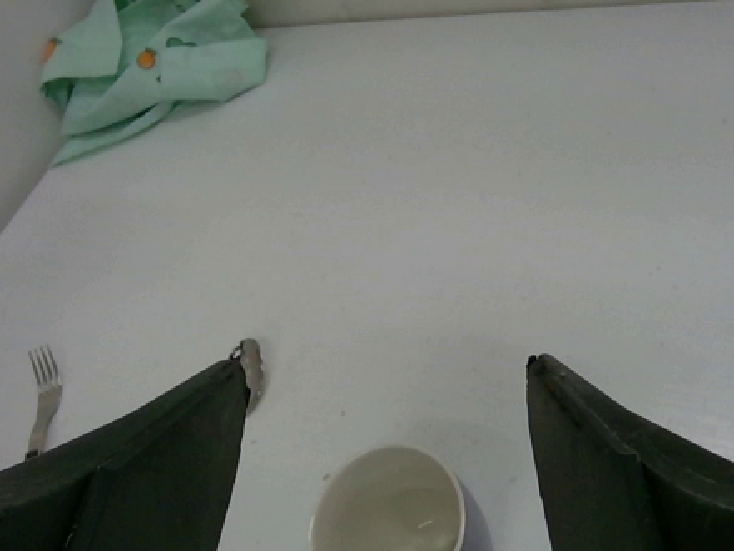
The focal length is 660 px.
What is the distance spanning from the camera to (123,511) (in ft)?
0.289

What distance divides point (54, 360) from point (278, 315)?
0.776 feet

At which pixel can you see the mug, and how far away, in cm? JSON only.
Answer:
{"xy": [391, 541], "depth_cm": 36.6}

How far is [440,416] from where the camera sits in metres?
0.444

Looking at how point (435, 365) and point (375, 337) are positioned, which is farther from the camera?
point (375, 337)

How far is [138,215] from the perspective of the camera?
2.305 feet

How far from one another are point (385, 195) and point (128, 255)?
27.4 centimetres

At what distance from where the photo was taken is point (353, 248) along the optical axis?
0.558m

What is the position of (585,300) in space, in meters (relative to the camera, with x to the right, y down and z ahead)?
(0.151, 0.017, 0.448)

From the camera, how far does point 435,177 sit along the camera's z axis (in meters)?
0.567

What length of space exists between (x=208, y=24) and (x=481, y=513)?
0.612 meters

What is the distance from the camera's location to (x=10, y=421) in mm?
603

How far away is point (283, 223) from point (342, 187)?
6.3 centimetres

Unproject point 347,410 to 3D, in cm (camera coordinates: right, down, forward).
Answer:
(-1.4, 9.7, 47.5)

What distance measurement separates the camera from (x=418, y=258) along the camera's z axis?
52.5 centimetres

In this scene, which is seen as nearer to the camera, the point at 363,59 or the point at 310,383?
the point at 310,383

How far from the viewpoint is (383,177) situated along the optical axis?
592 mm

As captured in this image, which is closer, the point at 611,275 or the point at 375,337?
the point at 611,275
